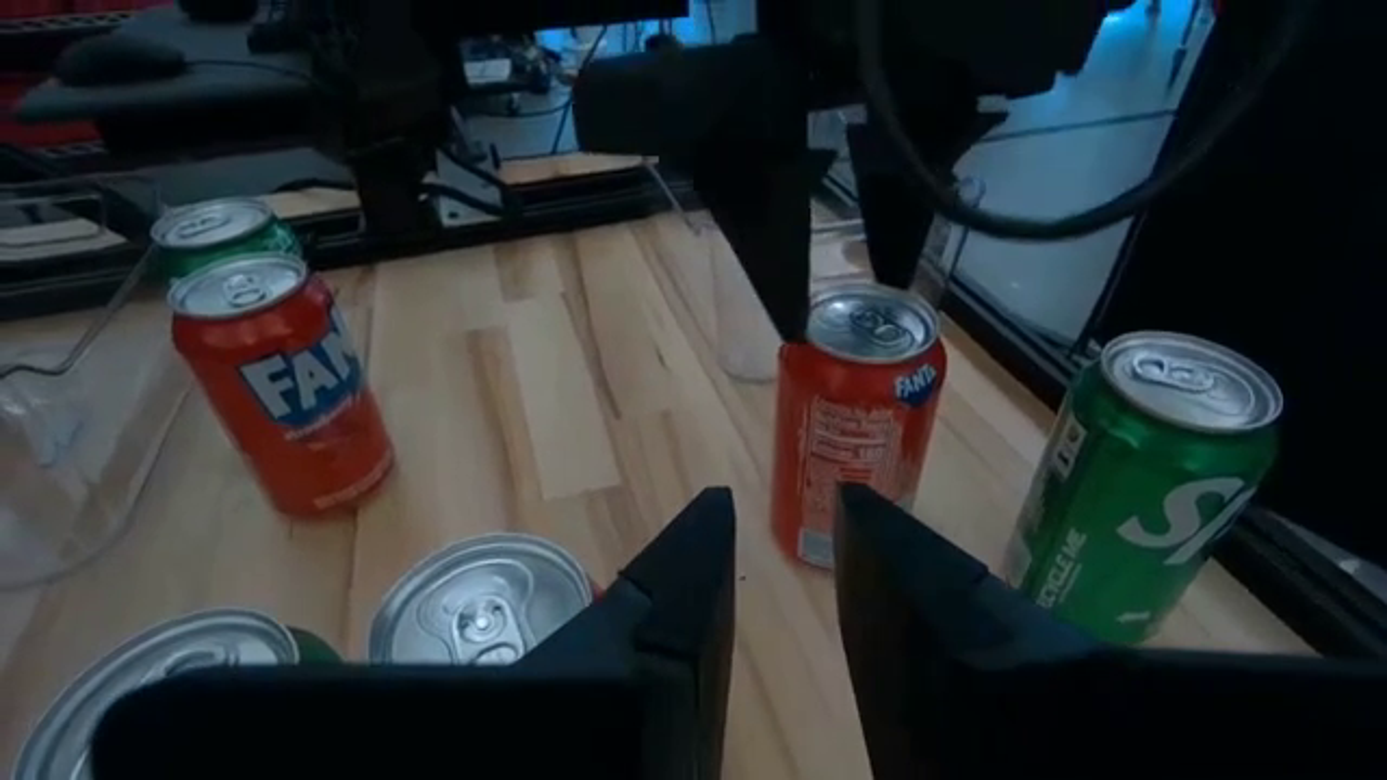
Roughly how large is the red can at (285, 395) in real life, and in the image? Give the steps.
Real span ≈ 12.4 cm
Opposite edges: (229, 262), (333, 508)
Span in the image = √((333 − 229)² + (508 − 262)²) = 267 px
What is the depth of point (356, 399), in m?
0.337
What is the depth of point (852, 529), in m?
0.089
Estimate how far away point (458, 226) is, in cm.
57.7
